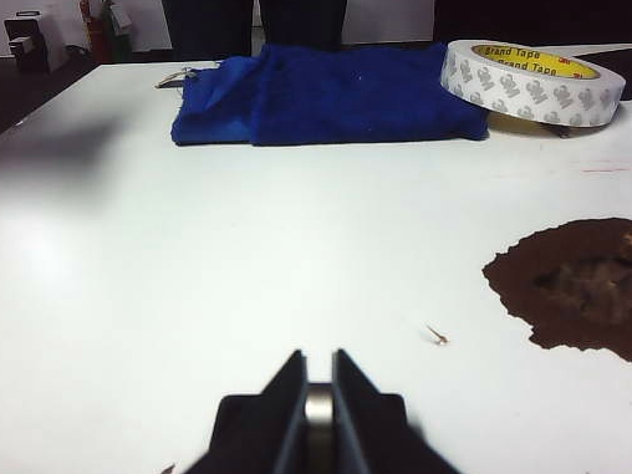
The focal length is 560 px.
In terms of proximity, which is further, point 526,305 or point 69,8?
point 69,8

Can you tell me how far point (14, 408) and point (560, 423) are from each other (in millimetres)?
174

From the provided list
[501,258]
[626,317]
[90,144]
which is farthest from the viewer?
[90,144]

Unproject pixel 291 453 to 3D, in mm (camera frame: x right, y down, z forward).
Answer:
(-4, 31, 84)

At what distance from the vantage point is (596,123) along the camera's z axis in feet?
1.180

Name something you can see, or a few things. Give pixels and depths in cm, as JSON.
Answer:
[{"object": "USB flash drive", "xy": [319, 407], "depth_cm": 8.4}]

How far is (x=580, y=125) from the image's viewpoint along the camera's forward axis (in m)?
0.353

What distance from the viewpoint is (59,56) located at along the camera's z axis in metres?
3.500

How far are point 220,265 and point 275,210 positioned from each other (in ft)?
0.168

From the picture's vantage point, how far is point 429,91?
0.377 metres

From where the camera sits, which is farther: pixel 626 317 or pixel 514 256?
pixel 514 256

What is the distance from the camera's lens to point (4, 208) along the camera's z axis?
307 mm

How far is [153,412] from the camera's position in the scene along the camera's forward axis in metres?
0.184

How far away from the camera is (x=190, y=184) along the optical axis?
12.51 inches

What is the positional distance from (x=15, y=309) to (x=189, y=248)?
0.075m

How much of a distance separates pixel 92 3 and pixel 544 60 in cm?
352.2

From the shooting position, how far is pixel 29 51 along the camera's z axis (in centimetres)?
335.0

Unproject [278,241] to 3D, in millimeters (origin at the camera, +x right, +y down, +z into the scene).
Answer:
(-18, 2, 264)
